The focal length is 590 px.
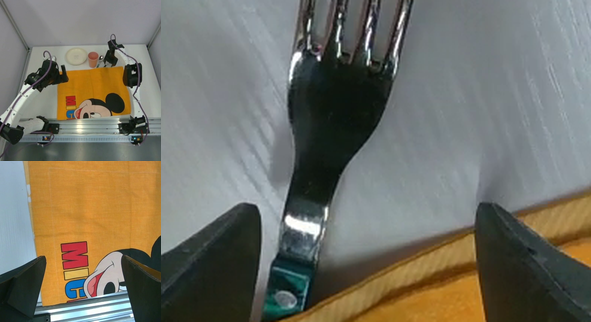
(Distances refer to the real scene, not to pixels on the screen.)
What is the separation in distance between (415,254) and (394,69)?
55 millimetres

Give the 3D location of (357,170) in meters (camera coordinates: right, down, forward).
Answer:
(-0.005, 0.002, 0.150)

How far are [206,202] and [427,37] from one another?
3.08 inches

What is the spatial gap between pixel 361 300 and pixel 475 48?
81mm

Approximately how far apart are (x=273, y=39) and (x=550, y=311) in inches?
3.32

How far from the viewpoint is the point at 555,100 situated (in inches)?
5.19

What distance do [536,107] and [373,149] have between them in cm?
4.0

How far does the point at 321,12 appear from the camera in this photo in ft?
0.42

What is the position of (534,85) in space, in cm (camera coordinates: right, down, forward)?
(3.6, -1.7, 13.1)

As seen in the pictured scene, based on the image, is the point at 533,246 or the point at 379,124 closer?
the point at 533,246

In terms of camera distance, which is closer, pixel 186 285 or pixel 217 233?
pixel 186 285

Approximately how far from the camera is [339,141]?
142 millimetres

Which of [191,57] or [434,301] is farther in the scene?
[434,301]

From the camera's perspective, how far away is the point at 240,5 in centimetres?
13.1

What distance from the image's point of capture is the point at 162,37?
5.44 inches

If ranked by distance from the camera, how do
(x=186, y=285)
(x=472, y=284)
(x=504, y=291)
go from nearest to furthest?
(x=186, y=285) → (x=504, y=291) → (x=472, y=284)

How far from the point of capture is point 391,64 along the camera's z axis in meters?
0.13

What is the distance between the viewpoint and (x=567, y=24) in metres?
0.12

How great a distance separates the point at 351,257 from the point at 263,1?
7.5cm

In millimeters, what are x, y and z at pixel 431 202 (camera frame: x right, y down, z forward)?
(14, 10, 152)

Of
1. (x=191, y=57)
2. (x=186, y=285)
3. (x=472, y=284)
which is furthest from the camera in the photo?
(x=472, y=284)

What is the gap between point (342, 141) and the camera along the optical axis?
0.466 feet

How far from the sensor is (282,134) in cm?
14.8
